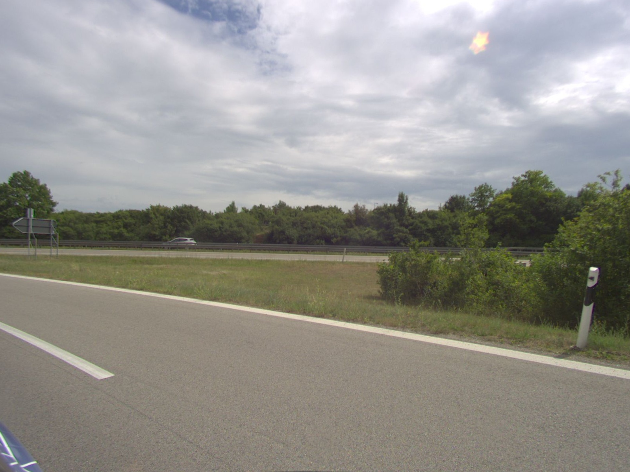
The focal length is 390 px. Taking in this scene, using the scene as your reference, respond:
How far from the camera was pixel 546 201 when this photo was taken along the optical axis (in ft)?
192

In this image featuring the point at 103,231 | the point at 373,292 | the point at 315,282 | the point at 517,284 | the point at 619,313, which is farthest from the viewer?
the point at 103,231

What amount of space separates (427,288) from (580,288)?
519cm

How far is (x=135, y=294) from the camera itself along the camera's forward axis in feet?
34.6

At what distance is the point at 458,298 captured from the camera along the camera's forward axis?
517 inches

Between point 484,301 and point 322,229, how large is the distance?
49241 millimetres

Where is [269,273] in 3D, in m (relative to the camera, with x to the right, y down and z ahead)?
(-2.65, 2.12, 22.97)

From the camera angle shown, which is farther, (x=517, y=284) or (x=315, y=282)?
(x=315, y=282)

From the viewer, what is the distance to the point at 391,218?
59604 mm

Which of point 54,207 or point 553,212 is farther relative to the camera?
point 54,207

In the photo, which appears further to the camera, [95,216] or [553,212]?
[95,216]

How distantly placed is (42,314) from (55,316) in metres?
0.56

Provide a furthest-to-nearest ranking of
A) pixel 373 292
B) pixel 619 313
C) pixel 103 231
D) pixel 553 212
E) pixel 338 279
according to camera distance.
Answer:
pixel 103 231, pixel 553 212, pixel 338 279, pixel 373 292, pixel 619 313

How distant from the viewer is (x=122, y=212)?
67074 millimetres

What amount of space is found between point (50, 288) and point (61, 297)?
7.45ft

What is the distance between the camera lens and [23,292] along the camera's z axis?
36.1 feet

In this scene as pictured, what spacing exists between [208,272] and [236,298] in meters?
12.4

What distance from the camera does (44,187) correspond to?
69041mm

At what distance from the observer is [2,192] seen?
6499 centimetres

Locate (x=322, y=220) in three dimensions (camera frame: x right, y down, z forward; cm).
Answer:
(122, -249, 6424)

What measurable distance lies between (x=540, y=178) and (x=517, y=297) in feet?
180

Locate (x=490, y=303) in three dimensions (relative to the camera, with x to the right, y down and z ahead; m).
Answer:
(6.09, 2.28, 13.72)

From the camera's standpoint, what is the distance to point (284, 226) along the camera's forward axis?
60.2 metres
